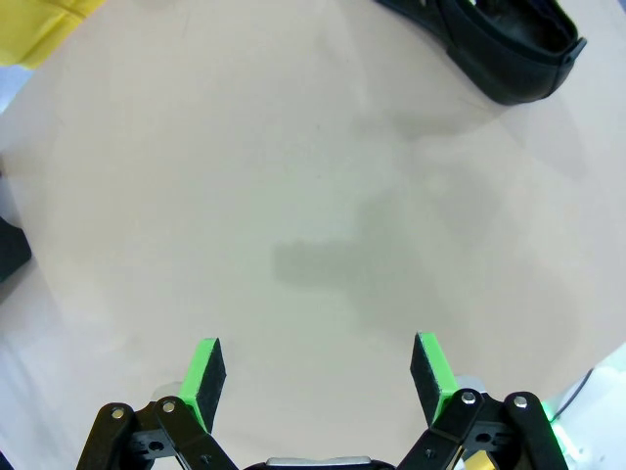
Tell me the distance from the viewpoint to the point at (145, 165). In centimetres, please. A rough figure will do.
The depth is 29 centimetres.
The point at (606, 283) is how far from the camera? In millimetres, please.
261 millimetres.
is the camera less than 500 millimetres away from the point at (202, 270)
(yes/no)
yes
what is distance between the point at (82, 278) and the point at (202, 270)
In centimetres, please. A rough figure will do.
My estimate is 15 centimetres.
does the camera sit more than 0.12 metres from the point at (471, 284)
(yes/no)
yes
